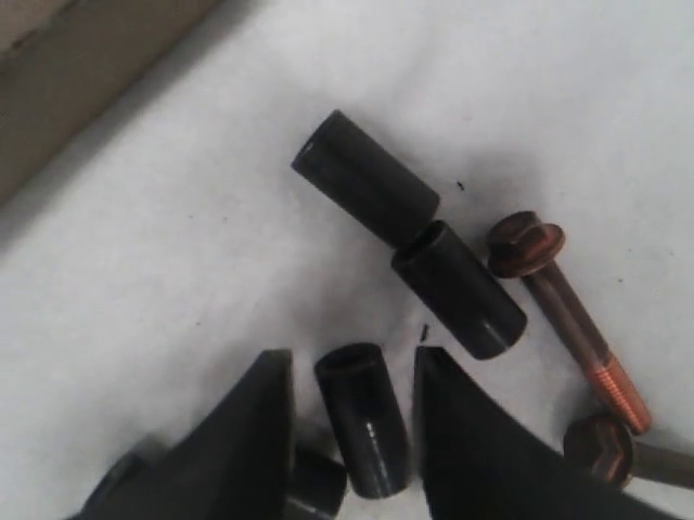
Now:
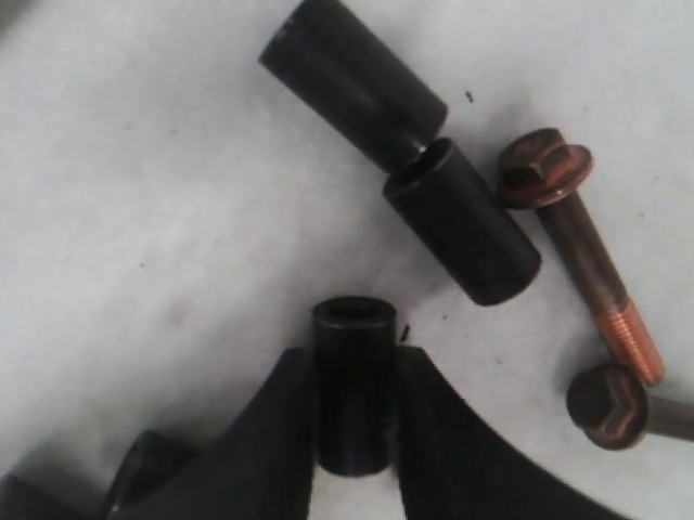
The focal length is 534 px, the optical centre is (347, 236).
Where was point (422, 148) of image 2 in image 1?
[420, 230]
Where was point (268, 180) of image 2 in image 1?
[298, 255]
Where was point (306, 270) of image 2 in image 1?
[328, 327]
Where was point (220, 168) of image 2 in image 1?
[261, 246]
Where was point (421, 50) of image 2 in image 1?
[419, 151]
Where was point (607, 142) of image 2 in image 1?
[584, 220]
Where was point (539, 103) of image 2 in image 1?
[521, 189]
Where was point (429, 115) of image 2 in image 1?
[425, 205]
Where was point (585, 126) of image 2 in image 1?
[563, 207]
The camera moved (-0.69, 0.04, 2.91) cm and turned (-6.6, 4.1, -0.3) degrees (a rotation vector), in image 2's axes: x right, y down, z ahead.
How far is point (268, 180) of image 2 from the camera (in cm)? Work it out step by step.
Match in image 1: (298, 255)
Lens distortion: small
Corrected for the turn = (298, 255) rotated by (6.6, -4.1, 0.3) degrees = (259, 193)
Disparity in y = 193 − 180 = 13 px
Pixels from centre = 193 − 236 = -43 px
Depth = (focal length × move down − pixels from centre × move ahead) / disparity = (534 × 0.04 − (-43) × 2.91) / 13 = (21.36 − (-125.13)) / 13 = 146.49 / 13 = 11.3 cm
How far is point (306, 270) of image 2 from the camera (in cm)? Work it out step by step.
Match in image 1: (328, 327)
Lens distortion: small
Corrected for the turn = (328, 327) rotated by (6.6, -4.1, 0.3) degrees = (290, 265)
Disparity in x = 290 − 306 = -16 px
Pixels from centre = 290 − 347 = -57 px
Depth = (focal length × move right − pixels from centre × move ahead) / disparity = (534 × (-0.69) − (-57) × 2.91) / (-16) = (-368.46 − (-165.87)) / (-16) = -202.59 / (-16) = 12.7 cm
